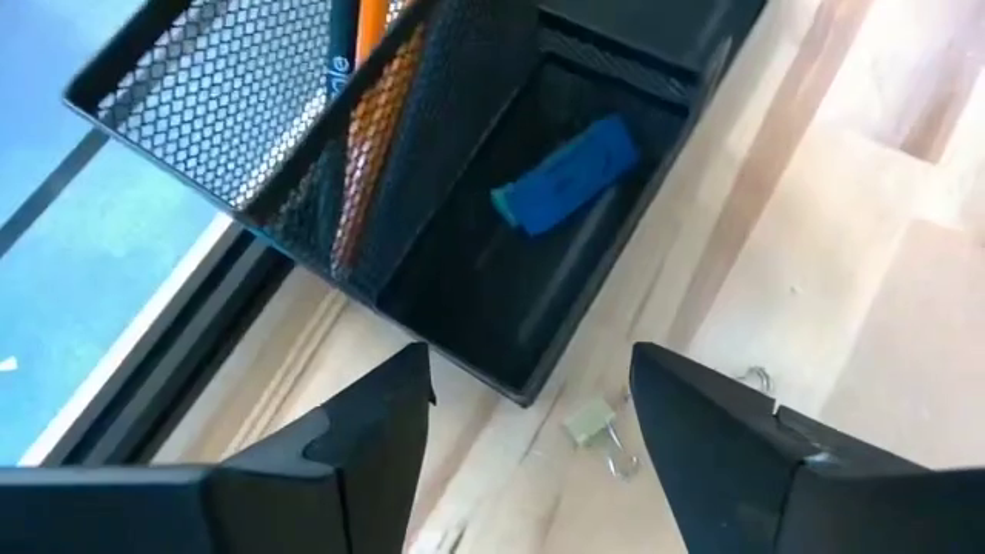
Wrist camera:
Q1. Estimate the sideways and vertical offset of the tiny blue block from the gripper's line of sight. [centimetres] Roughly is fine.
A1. right by 1, then up by 3

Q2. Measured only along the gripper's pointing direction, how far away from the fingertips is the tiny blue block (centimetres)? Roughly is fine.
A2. 8

